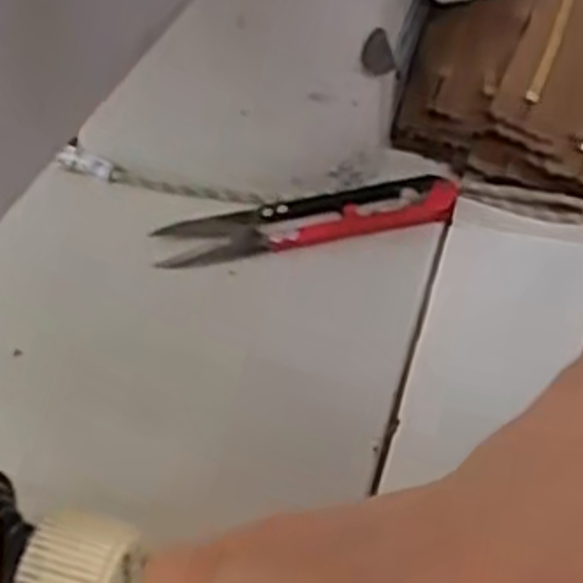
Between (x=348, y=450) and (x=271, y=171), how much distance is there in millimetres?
114

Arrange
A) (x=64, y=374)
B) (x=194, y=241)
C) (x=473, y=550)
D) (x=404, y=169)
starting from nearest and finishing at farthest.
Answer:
1. (x=473, y=550)
2. (x=64, y=374)
3. (x=194, y=241)
4. (x=404, y=169)

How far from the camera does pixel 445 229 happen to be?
1.251ft

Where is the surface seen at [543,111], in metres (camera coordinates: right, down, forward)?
(0.094, -0.067, 0.405)

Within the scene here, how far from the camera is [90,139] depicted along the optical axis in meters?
0.39

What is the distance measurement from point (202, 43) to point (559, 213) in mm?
139

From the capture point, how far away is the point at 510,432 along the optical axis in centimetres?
24.7

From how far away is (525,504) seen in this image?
0.747 ft

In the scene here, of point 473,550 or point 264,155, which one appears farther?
point 264,155

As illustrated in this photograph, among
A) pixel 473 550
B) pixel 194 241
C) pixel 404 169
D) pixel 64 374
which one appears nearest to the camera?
pixel 473 550

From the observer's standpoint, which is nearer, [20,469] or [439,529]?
[439,529]

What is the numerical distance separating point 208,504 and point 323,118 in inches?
5.65

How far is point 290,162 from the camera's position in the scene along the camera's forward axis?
1.255 ft

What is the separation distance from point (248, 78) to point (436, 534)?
0.18 meters

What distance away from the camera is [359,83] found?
1.202 feet

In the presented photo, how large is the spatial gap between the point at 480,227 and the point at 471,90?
6.3 centimetres

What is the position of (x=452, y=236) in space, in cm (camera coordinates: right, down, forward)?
(5.7, -1.9, 38.0)

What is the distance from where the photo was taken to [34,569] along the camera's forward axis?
134mm

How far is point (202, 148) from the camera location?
377 millimetres

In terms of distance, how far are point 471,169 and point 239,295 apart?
10.0 cm

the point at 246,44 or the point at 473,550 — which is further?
the point at 246,44

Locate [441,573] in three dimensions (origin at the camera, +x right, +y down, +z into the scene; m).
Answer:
(0.031, 0.058, 0.218)

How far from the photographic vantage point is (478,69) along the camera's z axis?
421 mm
